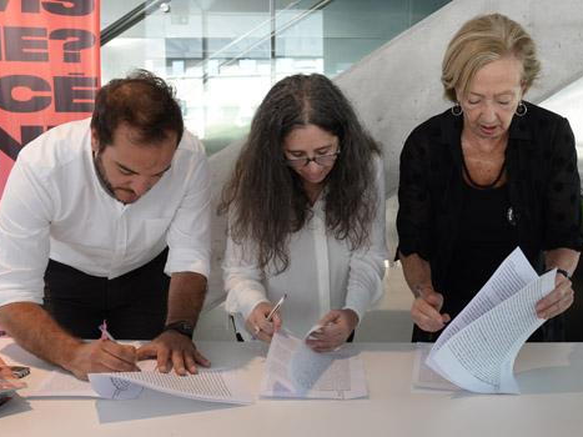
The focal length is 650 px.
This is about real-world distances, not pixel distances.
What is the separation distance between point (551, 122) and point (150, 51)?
221cm

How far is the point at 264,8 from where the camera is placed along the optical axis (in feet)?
10.7

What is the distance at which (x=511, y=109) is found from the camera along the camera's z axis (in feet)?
5.55

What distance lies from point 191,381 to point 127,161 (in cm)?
53

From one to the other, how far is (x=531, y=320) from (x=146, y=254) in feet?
4.04

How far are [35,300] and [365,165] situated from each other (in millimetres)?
945

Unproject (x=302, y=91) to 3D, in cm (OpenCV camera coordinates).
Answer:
(3, -34, 175)

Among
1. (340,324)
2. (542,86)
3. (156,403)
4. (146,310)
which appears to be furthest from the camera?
(542,86)

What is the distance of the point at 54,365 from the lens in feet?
5.14

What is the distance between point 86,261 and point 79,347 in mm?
581

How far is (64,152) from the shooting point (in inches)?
71.4

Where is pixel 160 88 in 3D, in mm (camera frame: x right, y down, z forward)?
(-316, -316, 1608)

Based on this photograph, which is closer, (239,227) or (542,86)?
(239,227)

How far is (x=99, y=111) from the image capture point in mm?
1585

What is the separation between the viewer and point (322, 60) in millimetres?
3154

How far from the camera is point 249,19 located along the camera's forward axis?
10.7 ft

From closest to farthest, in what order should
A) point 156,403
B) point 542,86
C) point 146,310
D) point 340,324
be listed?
point 156,403 < point 340,324 < point 146,310 < point 542,86

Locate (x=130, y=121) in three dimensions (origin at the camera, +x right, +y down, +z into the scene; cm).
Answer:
(-36, -22, 151)

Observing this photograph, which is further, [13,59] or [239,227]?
[13,59]

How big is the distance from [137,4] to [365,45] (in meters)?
1.19

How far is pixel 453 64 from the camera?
1694mm

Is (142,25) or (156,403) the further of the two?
(142,25)

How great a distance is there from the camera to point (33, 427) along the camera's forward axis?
49.5 inches
